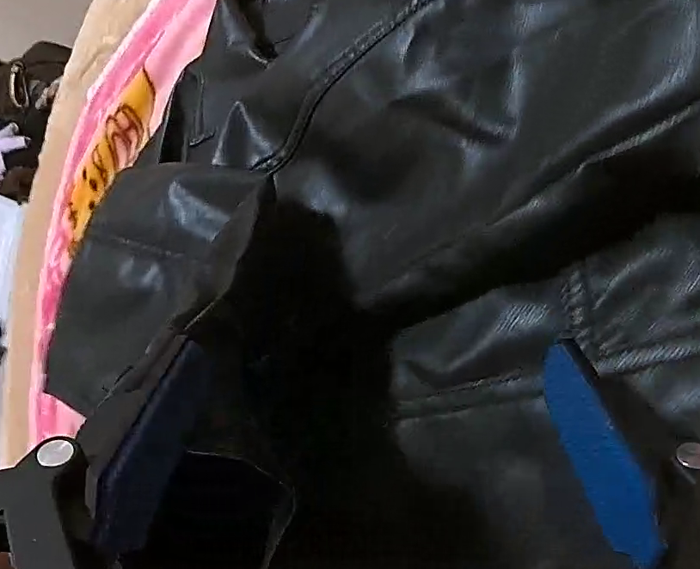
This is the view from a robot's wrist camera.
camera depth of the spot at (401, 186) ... 20 centimetres.
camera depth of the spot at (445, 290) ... 17 centimetres.
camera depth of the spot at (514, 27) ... 16 centimetres.
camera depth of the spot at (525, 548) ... 13 centimetres.
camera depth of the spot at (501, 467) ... 14 centimetres.
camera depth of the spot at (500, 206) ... 15 centimetres.
